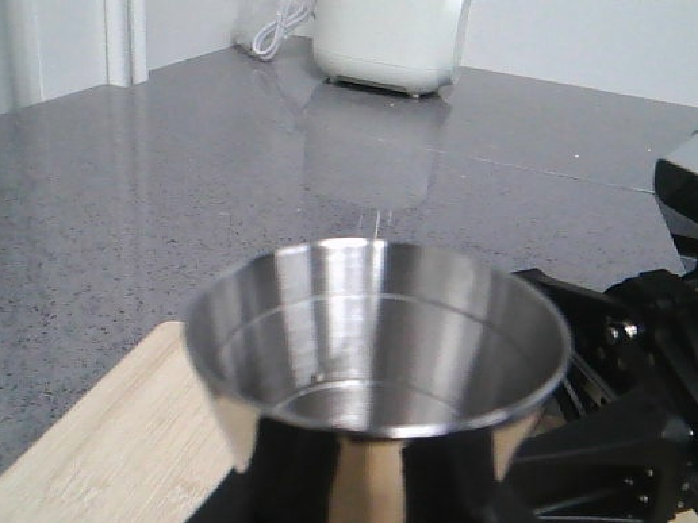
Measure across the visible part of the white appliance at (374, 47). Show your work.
Actual span ~ 20.7 cm
Edges: (314, 47), (461, 47)
Span in the image = 461 - 314 = 147 px
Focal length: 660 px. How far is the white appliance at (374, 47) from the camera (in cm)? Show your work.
Depth = focal length * actual span / span in the image = 660 * 20.7 / 147 = 92.9 cm
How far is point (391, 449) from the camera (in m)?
0.064
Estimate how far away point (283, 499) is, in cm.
7.6
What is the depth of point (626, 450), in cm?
20.3
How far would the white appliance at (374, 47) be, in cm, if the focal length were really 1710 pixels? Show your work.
Depth = focal length * actual span / span in the image = 1710 * 20.7 / 147 = 240.8 cm
